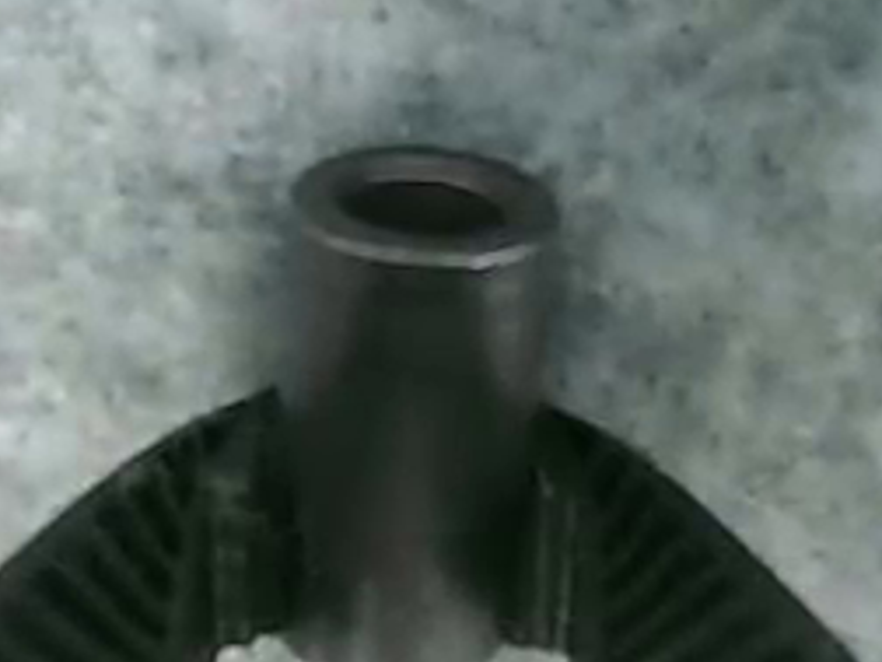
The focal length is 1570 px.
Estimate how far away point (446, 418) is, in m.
0.104
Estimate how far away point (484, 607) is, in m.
0.114
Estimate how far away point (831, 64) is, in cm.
10.9
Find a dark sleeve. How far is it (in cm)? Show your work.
Position in the image: (418, 359)
Edge pixels: (282, 405), (533, 425)
Size in pixels = √((533 − 282)² + (425 − 405)²) = 252 px
True size ≈ 1.7 cm
Depth = focal length × true size ÷ size in pixels = 1570 × 1.7 ÷ 252 = 10.6 cm
